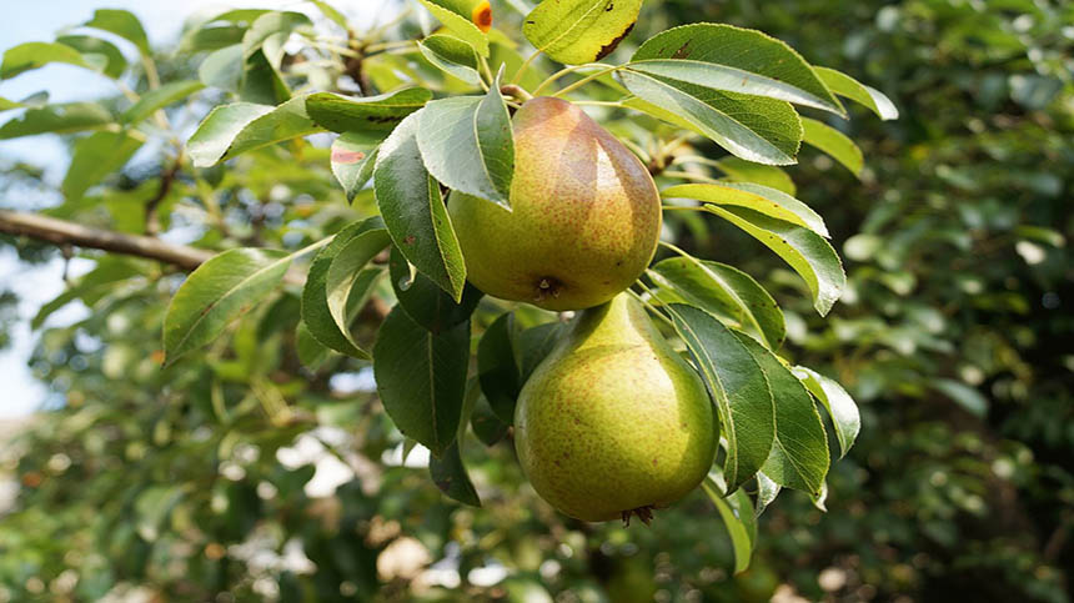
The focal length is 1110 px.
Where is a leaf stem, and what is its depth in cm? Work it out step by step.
Position in the image: (571, 71)
Edge pixels: (533, 90), (618, 68)
Size in the image = √((618 - 533)² + (90 - 68)²) = 88 px
Actual size ≈ 3.4 cm
Depth = focal length · actual size / size in the image = 1110 · 3.4 / 88 = 42.9 cm
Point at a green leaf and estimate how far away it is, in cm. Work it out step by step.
Position in the image: (734, 63)
Edge pixels: (645, 43), (842, 107)
Size in the image = √((842 - 645)² + (107 - 43)²) = 207 px
Actual size ≈ 7.2 cm
Depth = focal length · actual size / size in the image = 1110 · 7.2 / 207 = 38.6 cm
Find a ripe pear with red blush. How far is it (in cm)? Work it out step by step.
Position in the image: (561, 215)
Edge pixels: (511, 297), (611, 135)
Size in the image = √((611 - 511)² + (297 - 135)²) = 190 px
Actual size ≈ 6.4 cm
Depth = focal length · actual size / size in the image = 1110 · 6.4 / 190 = 37.4 cm
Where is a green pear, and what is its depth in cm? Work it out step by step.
Position in the image: (615, 418)
Edge pixels: (610, 518), (622, 294)
Size in the image = √((622 - 610)² + (518 - 294)²) = 224 px
Actual size ≈ 7.9 cm
Depth = focal length · actual size / size in the image = 1110 · 7.9 / 224 = 39.1 cm
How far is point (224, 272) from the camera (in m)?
0.48
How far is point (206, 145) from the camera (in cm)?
40.2
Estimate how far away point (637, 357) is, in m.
0.40
